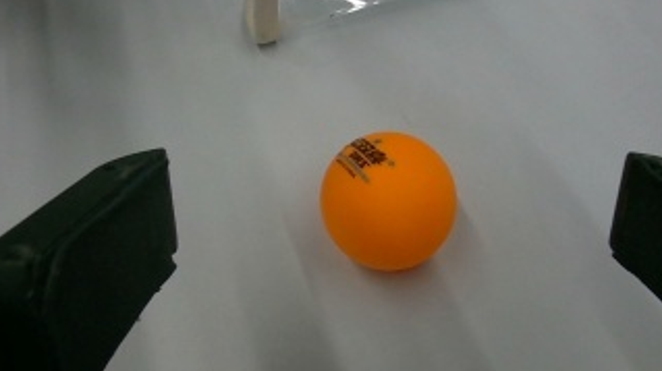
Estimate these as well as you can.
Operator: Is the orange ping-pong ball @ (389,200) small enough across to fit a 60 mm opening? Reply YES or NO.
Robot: YES
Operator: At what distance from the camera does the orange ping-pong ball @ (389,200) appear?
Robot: 12 cm
